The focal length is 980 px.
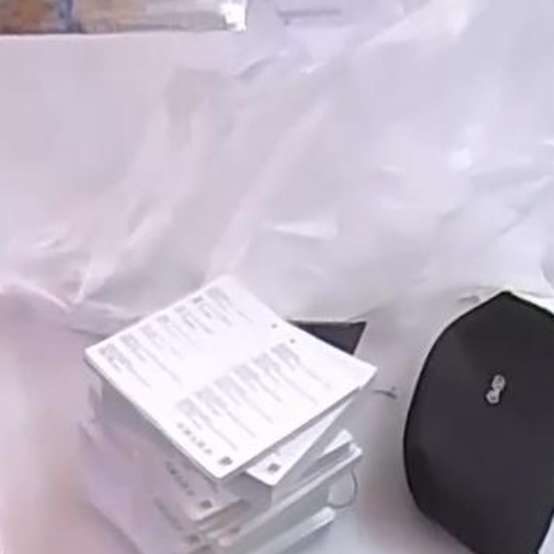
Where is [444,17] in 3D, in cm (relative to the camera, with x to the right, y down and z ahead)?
(9.2, -14.3, 54.3)

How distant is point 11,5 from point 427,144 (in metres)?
0.60

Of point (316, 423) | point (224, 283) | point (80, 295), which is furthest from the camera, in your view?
point (80, 295)

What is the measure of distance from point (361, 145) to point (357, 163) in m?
0.01

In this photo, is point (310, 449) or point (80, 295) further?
point (80, 295)

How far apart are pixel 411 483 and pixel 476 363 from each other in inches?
3.64

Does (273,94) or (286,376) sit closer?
(286,376)

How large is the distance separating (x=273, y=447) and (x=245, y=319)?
0.272ft

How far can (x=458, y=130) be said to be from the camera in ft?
1.88

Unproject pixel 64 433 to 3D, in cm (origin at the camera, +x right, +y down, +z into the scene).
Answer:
(-12.0, 8.9, 55.6)

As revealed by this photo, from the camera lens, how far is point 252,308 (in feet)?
1.63

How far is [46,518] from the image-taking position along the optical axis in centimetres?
52.0

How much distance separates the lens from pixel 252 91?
0.54 m

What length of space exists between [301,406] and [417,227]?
163mm

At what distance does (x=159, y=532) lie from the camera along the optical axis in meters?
0.47

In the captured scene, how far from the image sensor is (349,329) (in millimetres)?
540

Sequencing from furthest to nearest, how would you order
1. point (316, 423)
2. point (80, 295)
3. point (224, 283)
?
1. point (80, 295)
2. point (224, 283)
3. point (316, 423)

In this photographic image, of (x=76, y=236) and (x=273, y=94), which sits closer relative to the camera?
(x=273, y=94)

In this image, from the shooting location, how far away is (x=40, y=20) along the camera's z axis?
1003 millimetres

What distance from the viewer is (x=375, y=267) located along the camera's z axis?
0.56 m

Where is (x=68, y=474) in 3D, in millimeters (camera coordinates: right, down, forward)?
(-112, 106, 528)

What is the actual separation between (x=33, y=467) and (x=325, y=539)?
167mm

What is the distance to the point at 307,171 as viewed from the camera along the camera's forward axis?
1.754 ft
